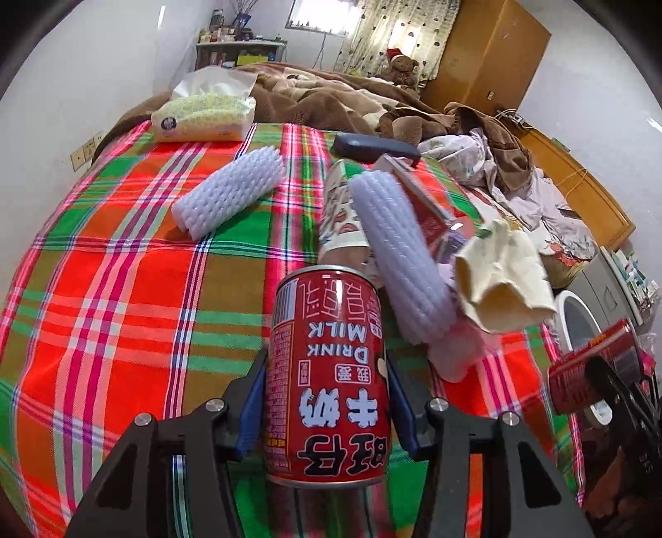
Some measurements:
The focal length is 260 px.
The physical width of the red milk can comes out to 4.6 centimeters.
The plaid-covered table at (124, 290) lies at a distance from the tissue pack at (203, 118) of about 24.5 centimeters.
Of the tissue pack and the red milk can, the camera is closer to the red milk can.
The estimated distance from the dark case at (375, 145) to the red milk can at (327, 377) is 33.8 centimeters.
